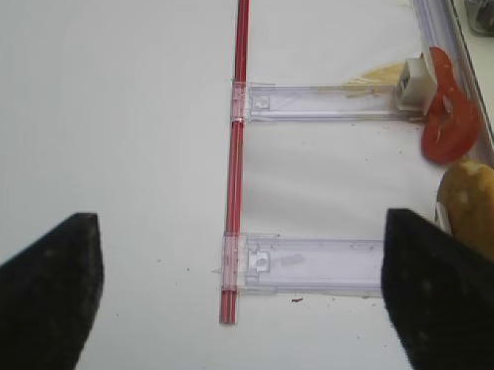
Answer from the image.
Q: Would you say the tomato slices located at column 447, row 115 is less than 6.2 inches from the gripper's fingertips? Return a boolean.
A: false
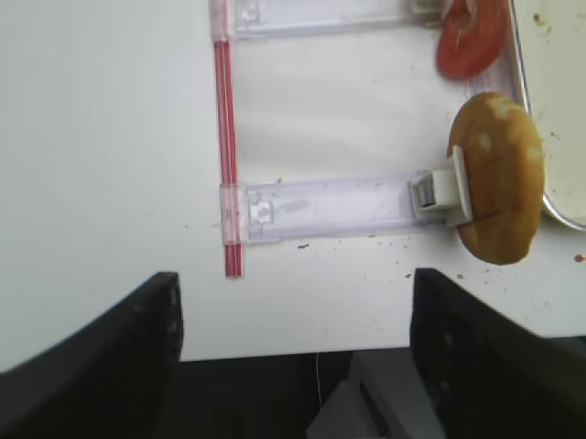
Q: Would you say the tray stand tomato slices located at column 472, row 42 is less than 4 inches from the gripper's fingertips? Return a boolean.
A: false
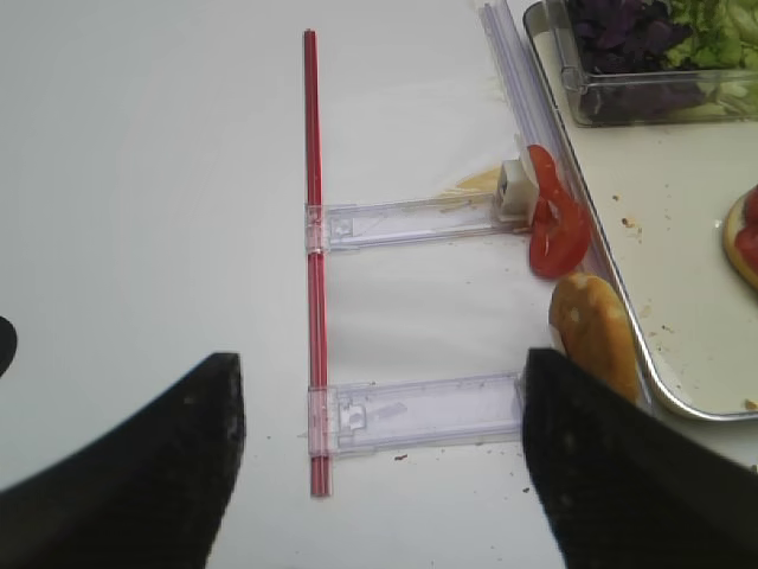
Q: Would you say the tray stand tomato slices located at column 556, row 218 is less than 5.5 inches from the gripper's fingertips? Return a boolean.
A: false
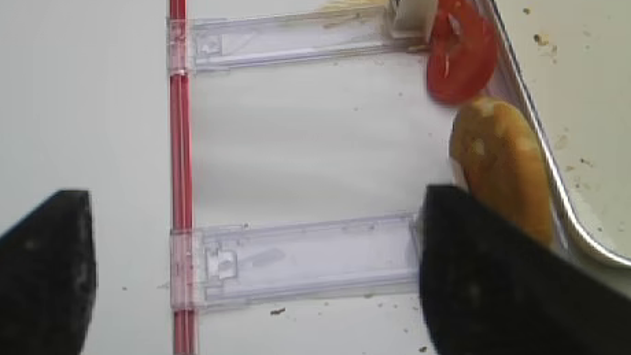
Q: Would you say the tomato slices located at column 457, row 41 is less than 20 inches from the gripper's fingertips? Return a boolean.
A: true
